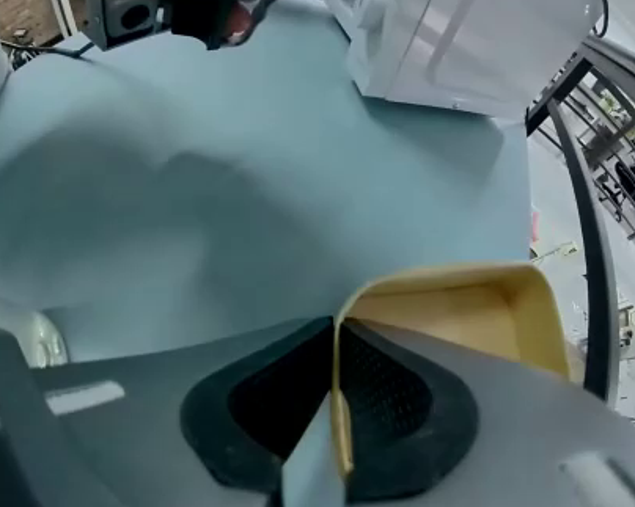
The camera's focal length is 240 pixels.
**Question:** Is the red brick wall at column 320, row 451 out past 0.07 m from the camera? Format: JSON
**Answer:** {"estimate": null}

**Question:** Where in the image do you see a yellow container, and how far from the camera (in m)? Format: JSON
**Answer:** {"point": [470, 320], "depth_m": 0.139}

